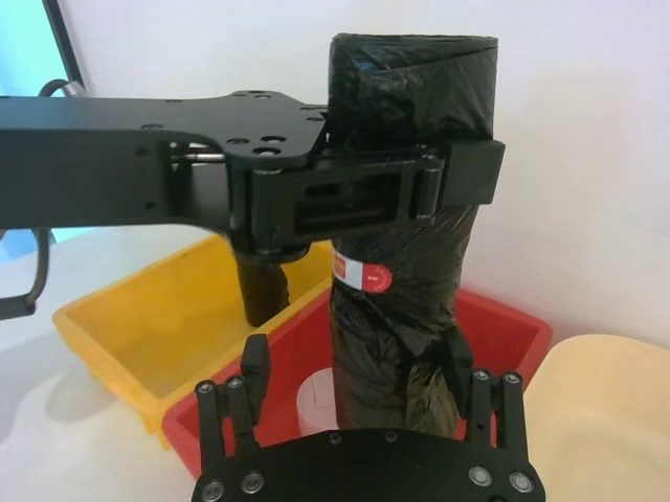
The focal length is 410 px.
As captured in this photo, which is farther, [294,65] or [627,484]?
[294,65]

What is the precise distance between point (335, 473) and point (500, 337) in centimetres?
32.5

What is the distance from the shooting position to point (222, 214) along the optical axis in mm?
134

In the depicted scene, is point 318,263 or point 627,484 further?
point 318,263

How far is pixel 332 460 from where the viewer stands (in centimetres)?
9.1

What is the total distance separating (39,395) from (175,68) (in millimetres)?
430

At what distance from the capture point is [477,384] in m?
0.13

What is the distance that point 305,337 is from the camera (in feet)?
1.17

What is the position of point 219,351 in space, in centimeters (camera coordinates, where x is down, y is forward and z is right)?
(10.4, 42.1, -12.1)

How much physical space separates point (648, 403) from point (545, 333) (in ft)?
0.28

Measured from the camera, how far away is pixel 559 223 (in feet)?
1.08

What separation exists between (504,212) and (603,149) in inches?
3.59

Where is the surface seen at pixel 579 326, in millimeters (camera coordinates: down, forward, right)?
(66, 354, 210)

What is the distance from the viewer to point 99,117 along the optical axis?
5.30 inches

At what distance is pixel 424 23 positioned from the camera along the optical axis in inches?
13.05

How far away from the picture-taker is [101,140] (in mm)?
121

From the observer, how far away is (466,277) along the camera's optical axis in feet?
1.35

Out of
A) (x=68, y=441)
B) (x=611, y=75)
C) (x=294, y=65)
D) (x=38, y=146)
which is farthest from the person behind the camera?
(x=294, y=65)

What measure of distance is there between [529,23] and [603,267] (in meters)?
0.19

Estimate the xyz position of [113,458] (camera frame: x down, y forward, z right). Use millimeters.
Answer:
(170, 334, -183)

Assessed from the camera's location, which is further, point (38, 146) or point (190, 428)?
point (190, 428)

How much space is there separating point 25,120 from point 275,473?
125 millimetres

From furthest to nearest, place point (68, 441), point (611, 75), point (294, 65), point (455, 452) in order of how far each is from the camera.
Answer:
point (294, 65), point (68, 441), point (611, 75), point (455, 452)
